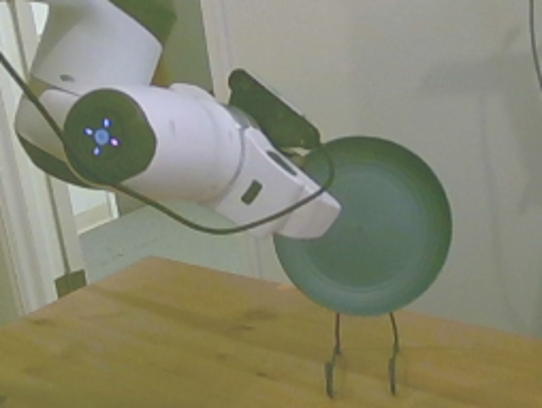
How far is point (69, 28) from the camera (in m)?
0.649
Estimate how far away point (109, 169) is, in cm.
59.0
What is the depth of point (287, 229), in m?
0.724
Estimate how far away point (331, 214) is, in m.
0.755
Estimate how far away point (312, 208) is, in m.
0.724
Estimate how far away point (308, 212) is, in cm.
72.4
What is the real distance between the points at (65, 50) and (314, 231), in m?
0.271
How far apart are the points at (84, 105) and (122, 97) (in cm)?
3.0
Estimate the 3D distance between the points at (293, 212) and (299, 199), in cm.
1.3
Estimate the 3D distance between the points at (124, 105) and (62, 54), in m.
0.099
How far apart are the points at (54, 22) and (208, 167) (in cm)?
16.9
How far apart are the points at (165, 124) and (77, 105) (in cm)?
6.5
